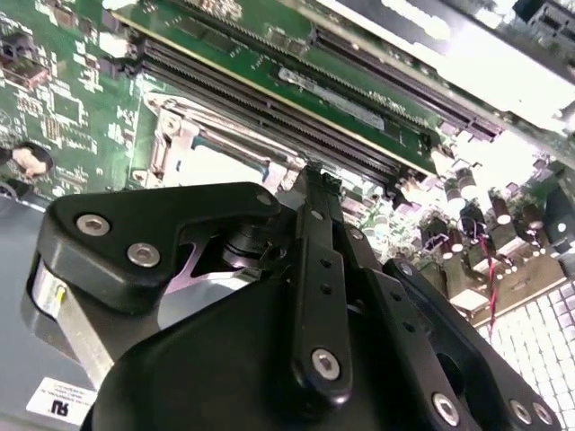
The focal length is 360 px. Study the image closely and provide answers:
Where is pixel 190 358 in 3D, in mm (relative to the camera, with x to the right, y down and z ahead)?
(-16, 25, 60)

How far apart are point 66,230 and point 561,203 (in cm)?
20.0

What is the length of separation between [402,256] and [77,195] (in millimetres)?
191

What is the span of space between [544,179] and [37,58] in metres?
0.254

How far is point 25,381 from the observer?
185mm

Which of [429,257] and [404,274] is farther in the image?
[429,257]

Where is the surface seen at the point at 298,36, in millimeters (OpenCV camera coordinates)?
(5, -73, 145)

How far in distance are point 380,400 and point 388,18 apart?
0.256 feet

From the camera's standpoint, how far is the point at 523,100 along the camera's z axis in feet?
0.263

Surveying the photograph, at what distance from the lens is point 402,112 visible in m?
0.159

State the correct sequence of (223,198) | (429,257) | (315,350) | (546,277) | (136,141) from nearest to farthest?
(315,350) < (223,198) < (546,277) < (136,141) < (429,257)

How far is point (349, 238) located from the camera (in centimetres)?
12.0

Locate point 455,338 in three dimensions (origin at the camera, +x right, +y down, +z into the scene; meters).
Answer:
(0.046, 0.034, 0.097)

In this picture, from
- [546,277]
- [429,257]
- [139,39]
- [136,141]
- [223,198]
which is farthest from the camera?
[429,257]

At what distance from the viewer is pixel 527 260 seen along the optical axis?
18.5 centimetres

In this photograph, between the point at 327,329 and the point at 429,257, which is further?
the point at 429,257

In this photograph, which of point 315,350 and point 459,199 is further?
point 459,199

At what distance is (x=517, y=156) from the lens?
16.4cm

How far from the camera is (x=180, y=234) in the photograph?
83 millimetres

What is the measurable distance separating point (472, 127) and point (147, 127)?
158 millimetres

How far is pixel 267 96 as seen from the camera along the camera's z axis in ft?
0.531

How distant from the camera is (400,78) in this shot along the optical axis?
13.9 centimetres

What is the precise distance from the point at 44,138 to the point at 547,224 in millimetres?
280
